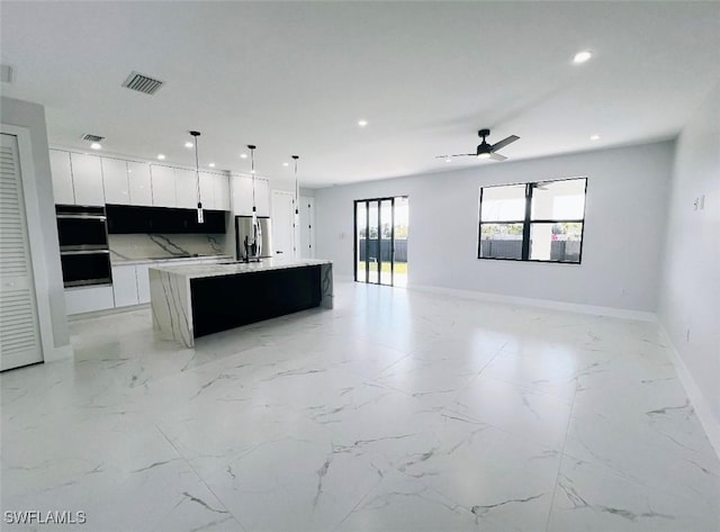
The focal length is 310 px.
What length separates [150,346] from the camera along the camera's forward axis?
3.88 metres

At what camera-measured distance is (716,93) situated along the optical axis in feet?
9.14

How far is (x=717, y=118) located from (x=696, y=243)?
3.67 ft

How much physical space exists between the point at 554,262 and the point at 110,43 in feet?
21.6

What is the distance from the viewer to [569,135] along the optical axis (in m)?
4.36

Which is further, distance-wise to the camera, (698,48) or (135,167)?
(135,167)

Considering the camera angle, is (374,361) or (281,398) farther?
(374,361)

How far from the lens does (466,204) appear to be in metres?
6.74

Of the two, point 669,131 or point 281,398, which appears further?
point 669,131

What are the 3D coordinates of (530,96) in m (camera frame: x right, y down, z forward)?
(1.69, -1.69, 3.11)

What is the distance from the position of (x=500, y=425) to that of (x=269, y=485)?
161 centimetres

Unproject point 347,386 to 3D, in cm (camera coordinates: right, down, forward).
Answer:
(-12, 110, 286)

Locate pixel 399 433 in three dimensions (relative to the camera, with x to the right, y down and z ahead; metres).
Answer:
(0.28, 1.17, 2.19)

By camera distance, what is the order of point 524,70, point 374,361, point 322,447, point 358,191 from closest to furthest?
point 322,447 → point 524,70 → point 374,361 → point 358,191

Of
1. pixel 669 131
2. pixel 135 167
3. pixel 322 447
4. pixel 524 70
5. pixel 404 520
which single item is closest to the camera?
pixel 404 520

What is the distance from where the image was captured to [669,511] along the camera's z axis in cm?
158

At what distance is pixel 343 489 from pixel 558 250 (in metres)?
5.71

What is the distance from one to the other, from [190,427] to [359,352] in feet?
6.09

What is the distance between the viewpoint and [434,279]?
7387 mm

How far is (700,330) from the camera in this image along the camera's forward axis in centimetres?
272

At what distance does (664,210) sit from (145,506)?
6.82m

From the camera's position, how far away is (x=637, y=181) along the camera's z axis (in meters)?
4.92

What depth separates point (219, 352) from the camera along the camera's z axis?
368cm
